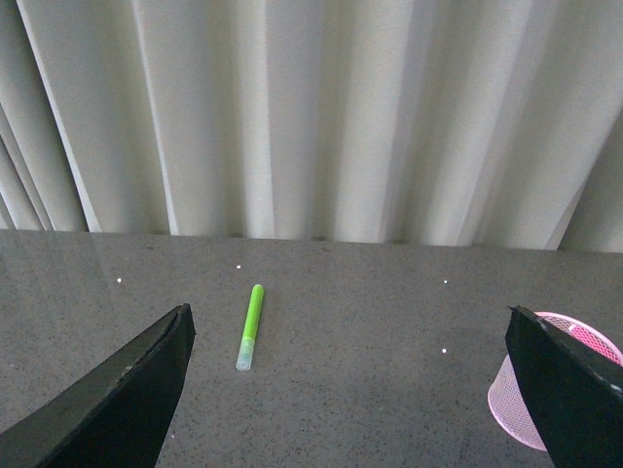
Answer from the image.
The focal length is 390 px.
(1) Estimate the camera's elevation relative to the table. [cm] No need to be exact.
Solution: 35
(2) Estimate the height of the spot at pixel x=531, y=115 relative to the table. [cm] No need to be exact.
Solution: 21
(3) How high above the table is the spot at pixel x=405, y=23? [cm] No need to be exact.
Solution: 33
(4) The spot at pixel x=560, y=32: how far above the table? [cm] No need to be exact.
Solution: 32
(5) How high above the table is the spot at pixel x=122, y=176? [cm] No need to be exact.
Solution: 9
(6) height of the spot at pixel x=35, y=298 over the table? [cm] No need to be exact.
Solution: 0
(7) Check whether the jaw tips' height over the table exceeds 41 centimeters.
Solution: No.
